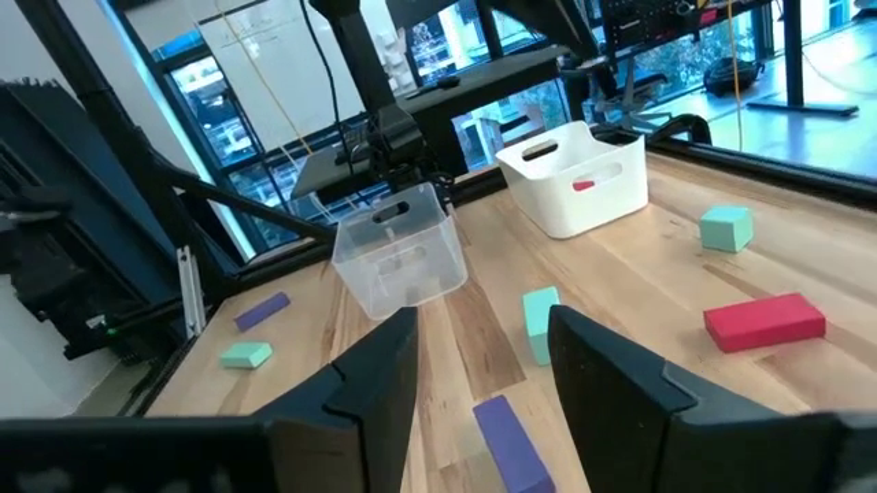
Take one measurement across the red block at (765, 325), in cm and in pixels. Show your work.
Actual size: about 3.3 cm
Edges: (761, 299), (769, 345)
Size in pixels = sqrt((769 - 761)^2 + (345 - 299)^2) = 47 px
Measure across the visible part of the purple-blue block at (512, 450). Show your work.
Actual size: about 2.3 cm
Edges: (495, 459), (529, 442)
Size in pixels = sqrt((529 - 495)^2 + (459 - 442)^2) = 38 px
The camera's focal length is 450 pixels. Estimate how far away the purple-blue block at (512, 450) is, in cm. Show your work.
Depth = focal length * actual size / size in pixels = 450 * 2.3 / 38 = 27.2 cm
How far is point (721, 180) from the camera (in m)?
0.514
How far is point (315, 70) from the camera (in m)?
2.695
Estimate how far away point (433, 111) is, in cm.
104.3
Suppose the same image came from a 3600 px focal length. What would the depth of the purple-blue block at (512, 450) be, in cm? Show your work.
Depth = focal length * actual size / size in pixels = 3600 * 2.3 / 38 = 217.9 cm
